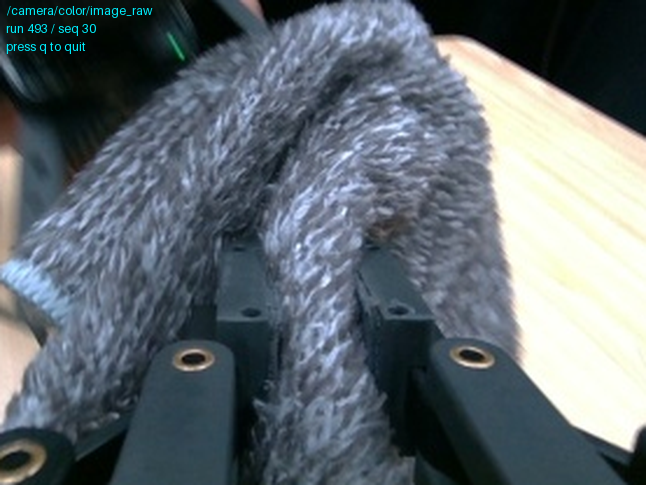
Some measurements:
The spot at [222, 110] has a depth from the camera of 91mm.
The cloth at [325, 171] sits 95mm from the camera.
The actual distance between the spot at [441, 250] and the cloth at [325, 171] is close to 34mm.
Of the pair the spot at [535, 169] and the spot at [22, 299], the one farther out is the spot at [535, 169].
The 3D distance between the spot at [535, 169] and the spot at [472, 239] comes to 358mm.
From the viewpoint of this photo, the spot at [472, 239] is 118mm away.
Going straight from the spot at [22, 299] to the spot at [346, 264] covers 59mm.
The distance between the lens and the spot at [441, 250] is 112mm.
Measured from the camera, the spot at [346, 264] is 89mm away.
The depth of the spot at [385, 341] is 78mm.
